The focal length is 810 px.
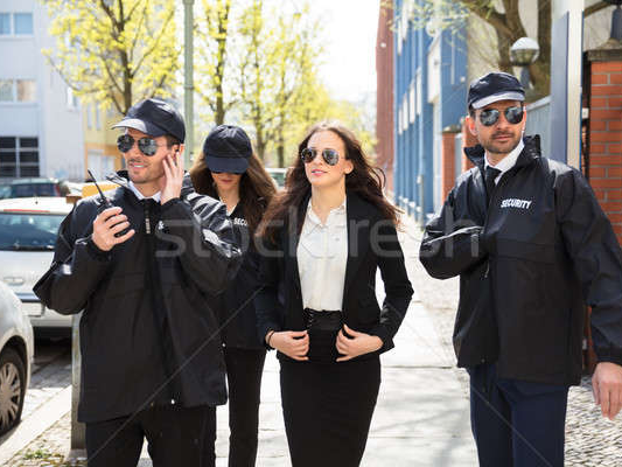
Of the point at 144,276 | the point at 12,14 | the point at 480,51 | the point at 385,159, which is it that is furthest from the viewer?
the point at 385,159

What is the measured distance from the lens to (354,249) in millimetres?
3309

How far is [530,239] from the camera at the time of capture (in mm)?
2971

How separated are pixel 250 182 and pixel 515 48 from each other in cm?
666

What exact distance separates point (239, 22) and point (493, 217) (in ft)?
72.9

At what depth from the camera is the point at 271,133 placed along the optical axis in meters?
37.5

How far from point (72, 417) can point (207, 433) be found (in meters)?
2.19

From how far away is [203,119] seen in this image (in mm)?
29307

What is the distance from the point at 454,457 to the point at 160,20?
62.9 ft

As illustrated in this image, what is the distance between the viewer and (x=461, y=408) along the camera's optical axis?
19.4 feet

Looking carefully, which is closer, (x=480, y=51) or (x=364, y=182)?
(x=364, y=182)

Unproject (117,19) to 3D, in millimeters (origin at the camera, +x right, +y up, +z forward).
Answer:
(-4847, 5359, 20251)

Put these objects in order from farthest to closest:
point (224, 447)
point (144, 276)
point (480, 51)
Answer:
point (480, 51), point (224, 447), point (144, 276)

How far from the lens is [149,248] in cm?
297

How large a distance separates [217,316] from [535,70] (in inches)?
339

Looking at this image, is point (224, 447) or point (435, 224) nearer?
point (435, 224)

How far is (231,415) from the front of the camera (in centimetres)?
418

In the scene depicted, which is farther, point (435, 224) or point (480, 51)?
point (480, 51)

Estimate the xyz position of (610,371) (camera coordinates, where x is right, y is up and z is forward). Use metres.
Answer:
(1.03, -0.48, 2.78)

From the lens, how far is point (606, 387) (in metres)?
2.78

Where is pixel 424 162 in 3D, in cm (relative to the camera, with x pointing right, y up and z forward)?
(354, 221, 2521)

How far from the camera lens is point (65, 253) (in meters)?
2.99

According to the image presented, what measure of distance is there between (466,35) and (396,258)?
1626cm
